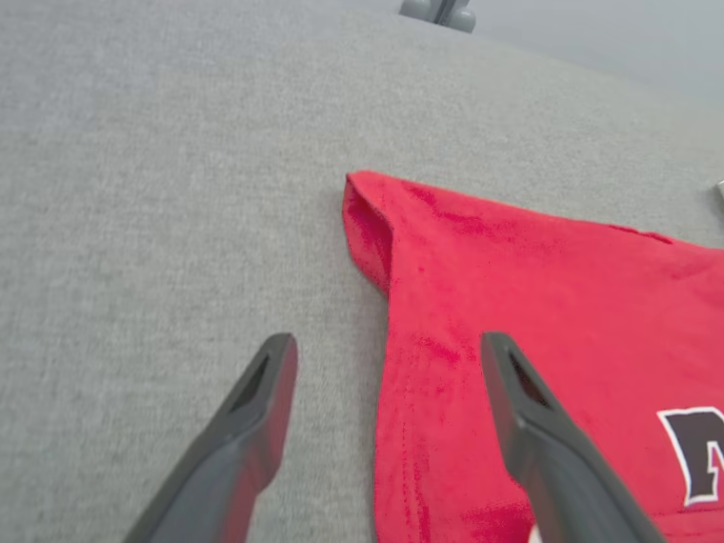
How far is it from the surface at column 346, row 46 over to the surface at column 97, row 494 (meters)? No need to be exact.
About 0.28 meters, straight-line.
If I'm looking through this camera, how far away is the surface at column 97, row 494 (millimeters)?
140 millimeters, roughly.
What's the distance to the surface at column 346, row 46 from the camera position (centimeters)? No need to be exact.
The camera is 31 centimeters from the surface at column 346, row 46.
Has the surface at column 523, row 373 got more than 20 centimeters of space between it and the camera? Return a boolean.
false
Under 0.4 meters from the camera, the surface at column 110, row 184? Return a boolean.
true
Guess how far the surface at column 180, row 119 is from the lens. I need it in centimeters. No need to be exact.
The depth is 23 centimeters.
